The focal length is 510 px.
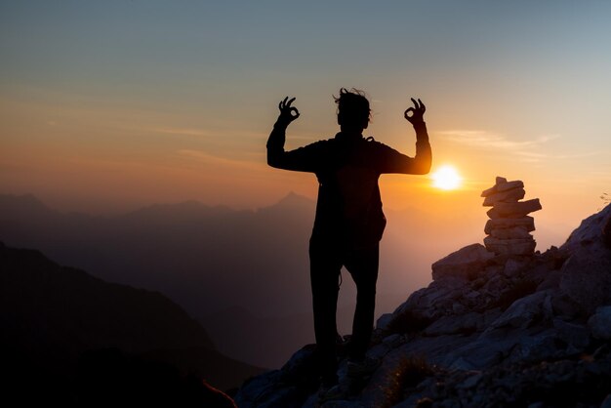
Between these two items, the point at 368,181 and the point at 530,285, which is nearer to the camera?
the point at 368,181

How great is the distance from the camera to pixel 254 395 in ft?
60.3

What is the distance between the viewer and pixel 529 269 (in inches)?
717

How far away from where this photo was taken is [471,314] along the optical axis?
16.7 meters

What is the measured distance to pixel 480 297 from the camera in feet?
58.4

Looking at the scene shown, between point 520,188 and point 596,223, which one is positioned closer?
point 596,223

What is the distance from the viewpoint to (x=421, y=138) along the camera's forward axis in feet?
20.2

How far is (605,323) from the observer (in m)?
8.47

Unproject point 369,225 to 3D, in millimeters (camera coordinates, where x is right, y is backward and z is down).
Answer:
(789, -6238, 271)

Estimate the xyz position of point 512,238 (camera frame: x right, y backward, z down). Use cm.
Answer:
(808, -1969, 135)

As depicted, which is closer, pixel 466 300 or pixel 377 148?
pixel 377 148

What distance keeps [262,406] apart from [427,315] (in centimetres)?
672

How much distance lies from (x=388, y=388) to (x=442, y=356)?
6.48 metres

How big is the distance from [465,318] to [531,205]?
6151 mm

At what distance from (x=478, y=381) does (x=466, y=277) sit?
1606 cm

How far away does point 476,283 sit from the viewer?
1922 cm

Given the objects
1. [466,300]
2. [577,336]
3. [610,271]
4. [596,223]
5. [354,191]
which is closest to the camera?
[354,191]

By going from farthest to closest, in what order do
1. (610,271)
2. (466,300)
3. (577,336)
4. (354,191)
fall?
(466,300) > (610,271) > (577,336) > (354,191)

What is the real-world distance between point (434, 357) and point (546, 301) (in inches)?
121

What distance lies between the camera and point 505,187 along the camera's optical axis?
1997cm

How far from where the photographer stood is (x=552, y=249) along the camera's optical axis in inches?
760

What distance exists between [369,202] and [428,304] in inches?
564

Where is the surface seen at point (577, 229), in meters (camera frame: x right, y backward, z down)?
(9.17, -17.05, 0.87)
